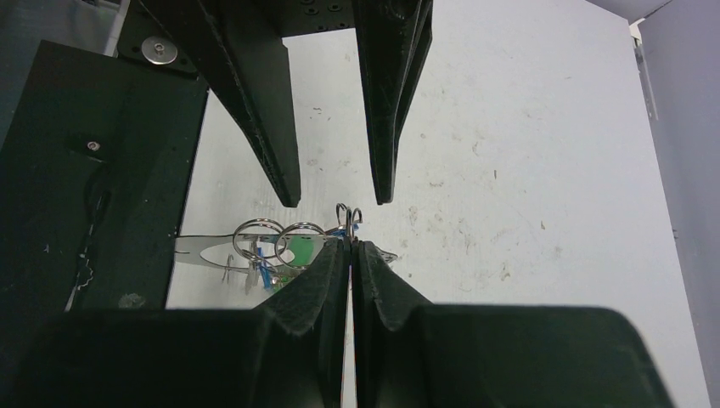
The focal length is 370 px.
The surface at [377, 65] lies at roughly 11.5 cm from the camera.
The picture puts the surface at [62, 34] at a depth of 31.7 cm.
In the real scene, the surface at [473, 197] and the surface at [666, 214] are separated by 39.0 cm, point to point.
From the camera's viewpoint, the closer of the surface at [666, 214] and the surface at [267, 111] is the surface at [267, 111].
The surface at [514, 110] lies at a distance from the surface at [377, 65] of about 46.2 cm.
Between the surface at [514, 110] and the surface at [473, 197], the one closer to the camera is the surface at [473, 197].
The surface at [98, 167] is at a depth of 29.9 cm.
